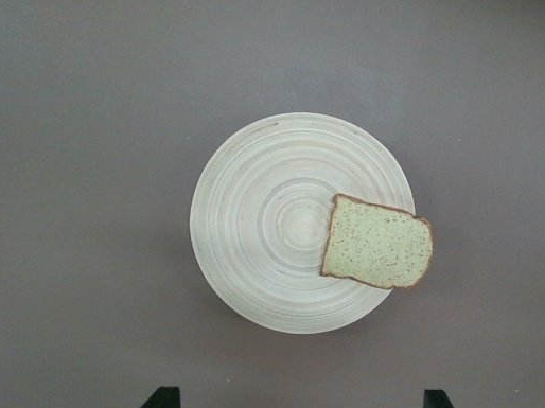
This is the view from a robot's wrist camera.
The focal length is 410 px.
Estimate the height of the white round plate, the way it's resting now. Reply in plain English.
The white round plate rises 3.6 cm from the table.
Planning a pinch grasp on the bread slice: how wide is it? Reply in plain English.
For the bread slice, the width is 13.6 cm.
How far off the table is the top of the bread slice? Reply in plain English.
The top of the bread slice is 6.2 cm above the table.
